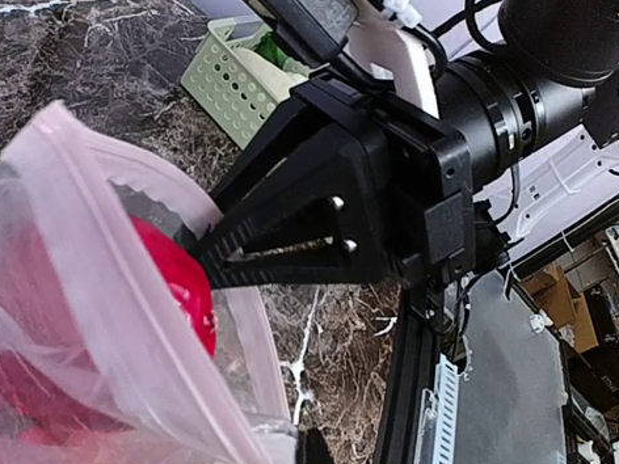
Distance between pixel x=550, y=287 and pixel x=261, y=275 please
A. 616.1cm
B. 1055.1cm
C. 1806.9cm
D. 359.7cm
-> D
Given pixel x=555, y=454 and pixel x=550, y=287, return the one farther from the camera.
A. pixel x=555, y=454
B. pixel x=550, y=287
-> B
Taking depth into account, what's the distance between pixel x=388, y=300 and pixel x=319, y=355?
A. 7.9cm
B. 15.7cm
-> B
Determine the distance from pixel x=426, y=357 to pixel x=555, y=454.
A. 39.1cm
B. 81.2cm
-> A
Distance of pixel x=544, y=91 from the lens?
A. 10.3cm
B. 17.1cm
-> B
